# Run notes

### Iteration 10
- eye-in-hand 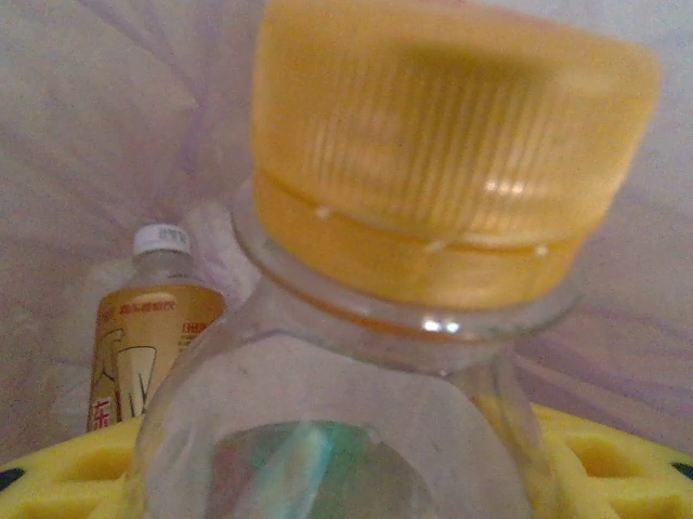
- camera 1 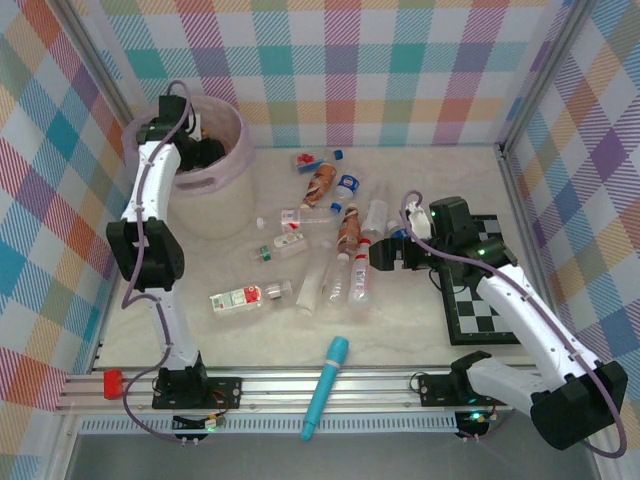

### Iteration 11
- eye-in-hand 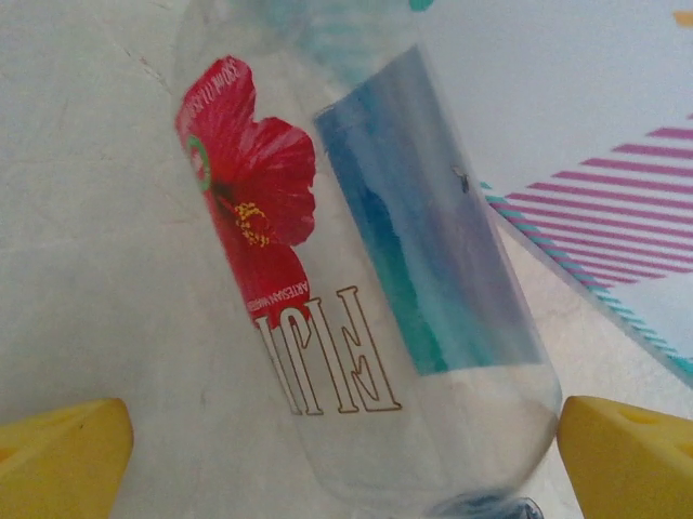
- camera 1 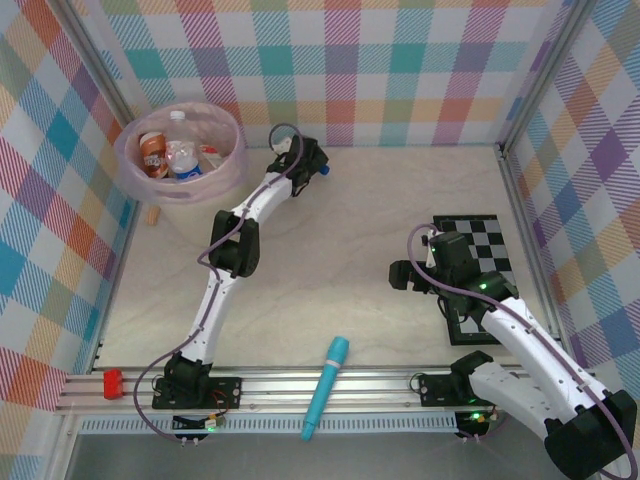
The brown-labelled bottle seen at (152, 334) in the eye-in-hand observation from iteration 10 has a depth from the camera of 196 millimeters.
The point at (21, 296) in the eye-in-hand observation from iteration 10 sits 196 millimeters from the camera.
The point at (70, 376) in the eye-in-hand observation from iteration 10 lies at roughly 236 millimeters from the camera.
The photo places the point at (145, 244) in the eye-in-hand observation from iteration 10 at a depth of 230 millimeters.
